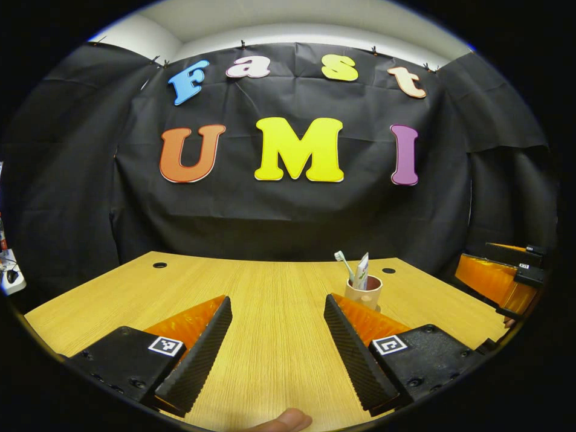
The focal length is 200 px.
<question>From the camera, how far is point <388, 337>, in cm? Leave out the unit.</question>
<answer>6.6</answer>
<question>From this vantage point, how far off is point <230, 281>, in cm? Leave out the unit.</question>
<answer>52.6</answer>
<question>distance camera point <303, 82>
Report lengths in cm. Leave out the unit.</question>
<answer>63.5</answer>
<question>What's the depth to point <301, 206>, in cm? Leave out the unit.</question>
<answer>68.6</answer>
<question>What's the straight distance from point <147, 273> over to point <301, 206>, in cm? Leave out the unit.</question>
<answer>60.0</answer>
